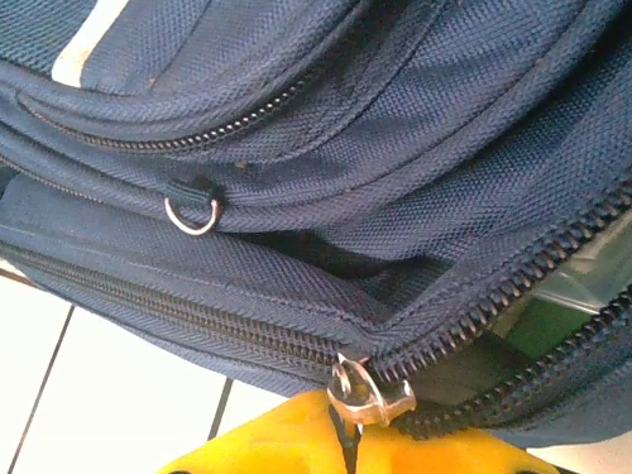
distance camera point (x=470, y=233)
Tell me briefly.
3.6 in, roughly.
distance camera point (x=397, y=230)
Tell me briefly.
3.9 in, roughly.
distance camera point (x=368, y=359)
Tell me briefly.
3.3 in, roughly.
distance camera point (x=472, y=57)
Tell me briefly.
3.3 in, roughly.
distance camera point (x=345, y=66)
Tell me briefly.
3.7 in, roughly.
distance camera point (x=27, y=335)
Tell me briefly.
9.7 in, roughly.
So how far away from us is point (x=261, y=243) in this picture? Tell me briefly.
It's roughly 4.5 in from the lens.
